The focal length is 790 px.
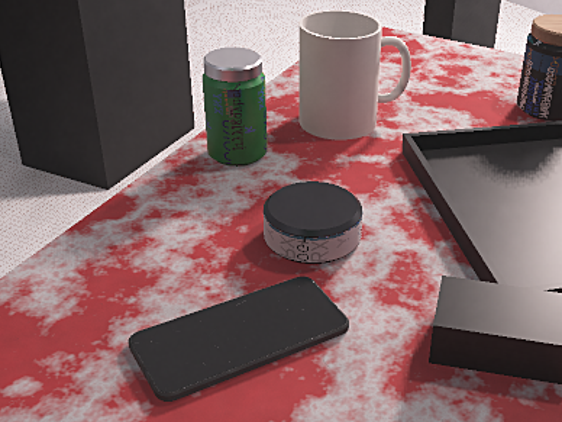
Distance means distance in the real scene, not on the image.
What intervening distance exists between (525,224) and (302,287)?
0.747ft

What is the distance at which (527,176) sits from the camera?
77.6cm

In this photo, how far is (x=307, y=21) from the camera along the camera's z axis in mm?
846

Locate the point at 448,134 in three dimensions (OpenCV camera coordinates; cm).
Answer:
(17.6, -8.2, 81.7)

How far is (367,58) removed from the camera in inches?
31.80

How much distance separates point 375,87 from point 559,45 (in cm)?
21.1

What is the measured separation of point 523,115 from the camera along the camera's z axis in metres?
0.900

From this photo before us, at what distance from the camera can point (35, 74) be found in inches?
81.70

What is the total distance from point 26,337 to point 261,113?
308 millimetres

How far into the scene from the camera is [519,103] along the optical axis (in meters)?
0.905

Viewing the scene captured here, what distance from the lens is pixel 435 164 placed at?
2.616ft

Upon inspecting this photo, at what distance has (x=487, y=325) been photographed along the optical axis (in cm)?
53.9

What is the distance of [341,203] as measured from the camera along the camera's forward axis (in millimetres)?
678

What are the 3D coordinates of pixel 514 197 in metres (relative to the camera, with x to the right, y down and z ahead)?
(0.226, -0.013, 0.742)

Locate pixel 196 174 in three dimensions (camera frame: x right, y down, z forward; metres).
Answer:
(-0.082, -0.035, 0.790)
